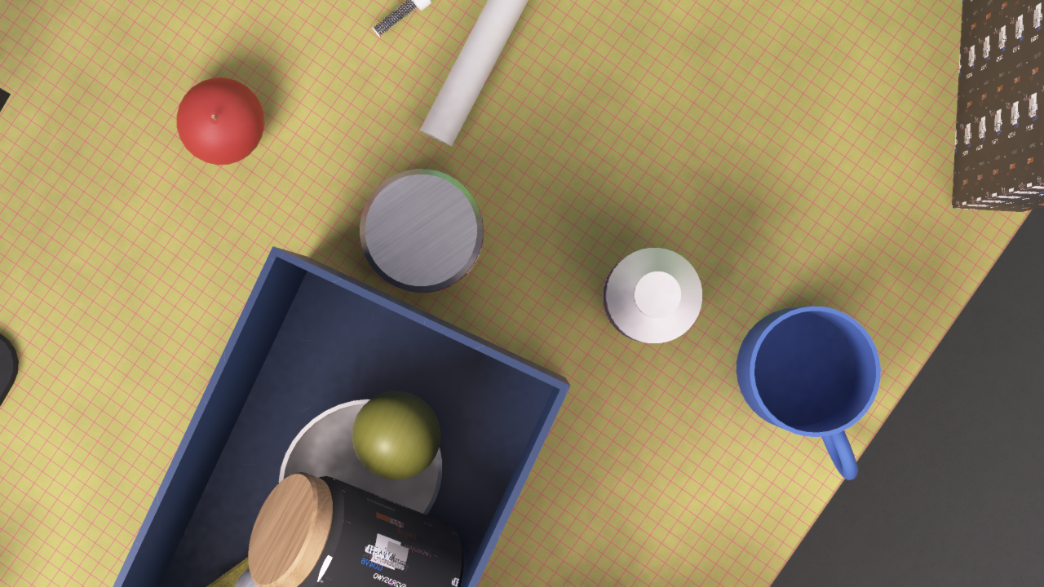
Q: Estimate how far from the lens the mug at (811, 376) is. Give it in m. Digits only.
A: 1.7
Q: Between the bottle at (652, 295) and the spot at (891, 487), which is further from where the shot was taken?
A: spot at (891, 487)
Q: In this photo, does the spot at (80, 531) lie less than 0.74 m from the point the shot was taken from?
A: Nope.
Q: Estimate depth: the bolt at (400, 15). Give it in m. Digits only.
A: 1.7
